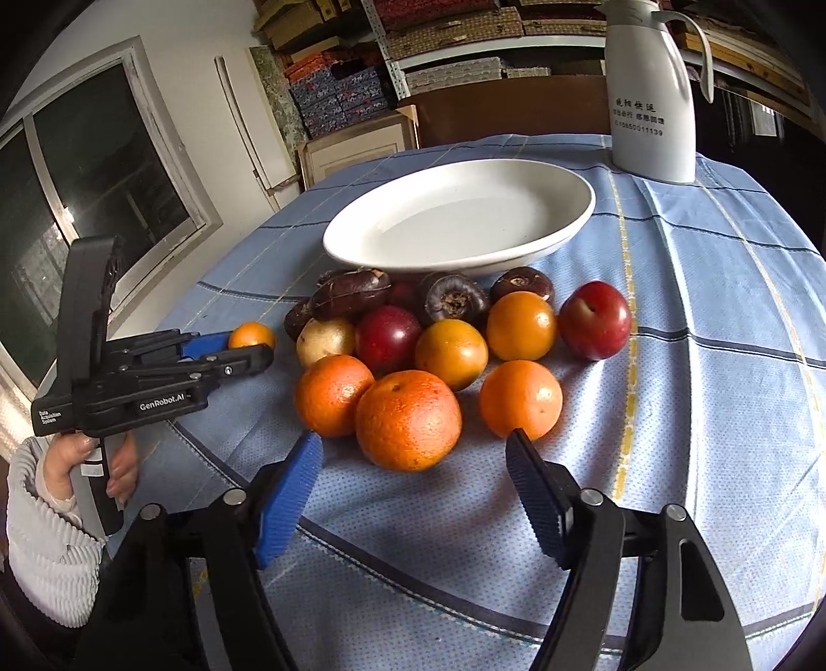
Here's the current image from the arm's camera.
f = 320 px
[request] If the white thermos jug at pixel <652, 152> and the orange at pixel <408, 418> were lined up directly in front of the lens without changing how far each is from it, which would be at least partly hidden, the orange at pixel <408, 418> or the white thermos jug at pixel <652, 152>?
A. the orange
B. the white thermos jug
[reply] B
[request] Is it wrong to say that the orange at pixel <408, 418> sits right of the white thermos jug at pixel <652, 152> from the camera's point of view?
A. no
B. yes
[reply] B
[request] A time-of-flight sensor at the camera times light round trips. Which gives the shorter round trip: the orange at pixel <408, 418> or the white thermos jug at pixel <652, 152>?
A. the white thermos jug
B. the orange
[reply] B
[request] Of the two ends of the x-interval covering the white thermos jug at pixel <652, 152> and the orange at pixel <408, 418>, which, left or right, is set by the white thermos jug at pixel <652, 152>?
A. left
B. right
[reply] B
